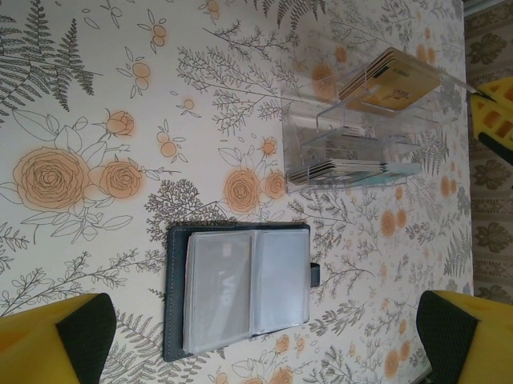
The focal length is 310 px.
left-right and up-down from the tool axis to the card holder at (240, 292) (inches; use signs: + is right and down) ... [-1, 5]
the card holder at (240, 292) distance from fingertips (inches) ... 7
